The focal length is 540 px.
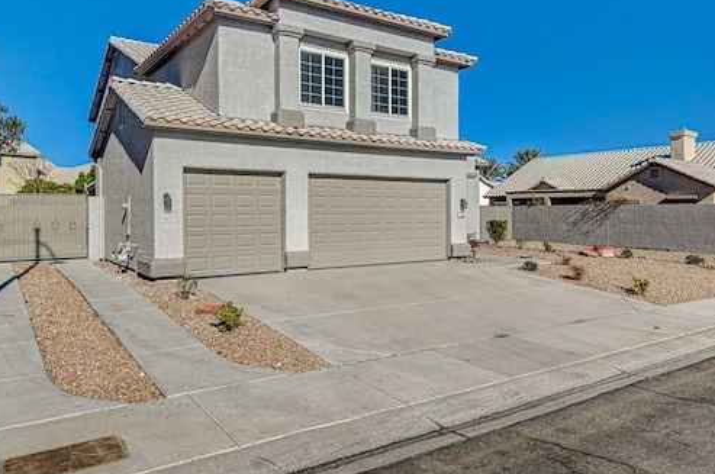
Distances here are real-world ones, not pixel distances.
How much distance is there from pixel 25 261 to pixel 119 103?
5558mm

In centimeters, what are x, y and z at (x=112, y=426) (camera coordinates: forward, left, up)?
(516, 232, -179)

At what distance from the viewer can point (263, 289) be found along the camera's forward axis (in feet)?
38.9

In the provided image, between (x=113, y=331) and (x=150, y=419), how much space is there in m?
3.50

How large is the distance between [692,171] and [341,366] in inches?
1042

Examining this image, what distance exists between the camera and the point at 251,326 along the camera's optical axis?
8918mm

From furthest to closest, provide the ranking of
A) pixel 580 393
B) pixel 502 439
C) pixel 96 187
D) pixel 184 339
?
1. pixel 96 187
2. pixel 184 339
3. pixel 580 393
4. pixel 502 439

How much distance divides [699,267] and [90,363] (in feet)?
57.8

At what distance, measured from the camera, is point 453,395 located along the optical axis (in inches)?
244

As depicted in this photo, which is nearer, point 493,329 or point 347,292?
point 493,329

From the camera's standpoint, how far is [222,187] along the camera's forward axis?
1298cm

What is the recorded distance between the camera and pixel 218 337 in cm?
832

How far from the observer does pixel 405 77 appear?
661 inches

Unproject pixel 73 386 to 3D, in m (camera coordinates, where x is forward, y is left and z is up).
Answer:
(6.26, 3.27, -1.71)

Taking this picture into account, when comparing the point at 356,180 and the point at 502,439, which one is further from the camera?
the point at 356,180

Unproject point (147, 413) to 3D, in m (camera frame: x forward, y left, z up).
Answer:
(5.48, 2.11, -1.77)

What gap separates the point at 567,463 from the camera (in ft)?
15.2

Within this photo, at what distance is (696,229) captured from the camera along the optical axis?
2131 centimetres

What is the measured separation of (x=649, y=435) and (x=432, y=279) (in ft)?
28.5

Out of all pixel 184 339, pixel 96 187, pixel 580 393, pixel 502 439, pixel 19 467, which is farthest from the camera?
pixel 96 187

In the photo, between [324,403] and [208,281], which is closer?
[324,403]

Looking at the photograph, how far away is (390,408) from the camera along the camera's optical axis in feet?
19.0

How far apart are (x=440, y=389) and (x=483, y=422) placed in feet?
2.71
